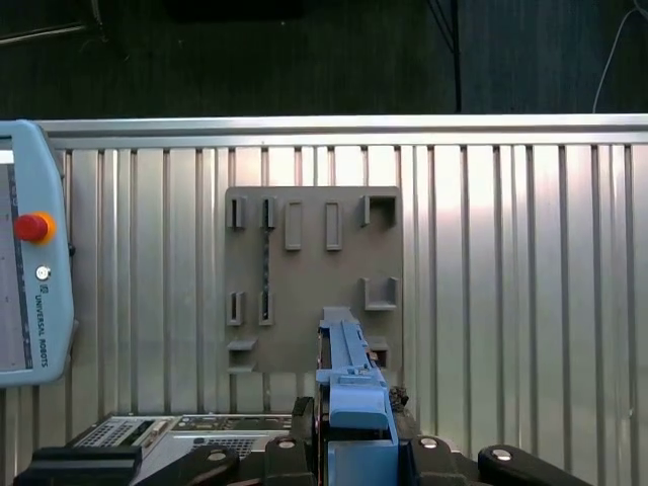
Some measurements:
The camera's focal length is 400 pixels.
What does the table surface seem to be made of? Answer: Metal, likely aluminium
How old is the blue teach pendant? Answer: Can't tell from the photo
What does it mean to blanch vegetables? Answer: Boil briefly, then cool in ice water
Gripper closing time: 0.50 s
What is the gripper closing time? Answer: 0.50 s
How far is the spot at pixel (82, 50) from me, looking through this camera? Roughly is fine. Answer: Approximately 131 centimeters.
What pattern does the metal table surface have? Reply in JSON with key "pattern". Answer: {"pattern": "parallel grooves"}
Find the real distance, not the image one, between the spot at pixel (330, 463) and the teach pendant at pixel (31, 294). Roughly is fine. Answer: My estimate is 46 centimeters.
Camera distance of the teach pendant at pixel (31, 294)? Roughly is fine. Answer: The teach pendant at pixel (31, 294) sits about 44 centimeters away.
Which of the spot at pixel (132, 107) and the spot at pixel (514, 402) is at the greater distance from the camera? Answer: The spot at pixel (132, 107) is more distant.
